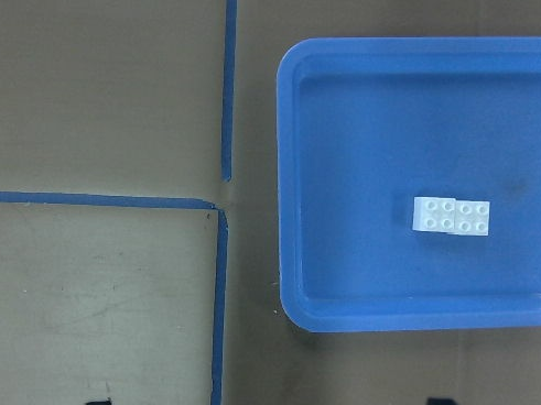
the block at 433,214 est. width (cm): 3.7
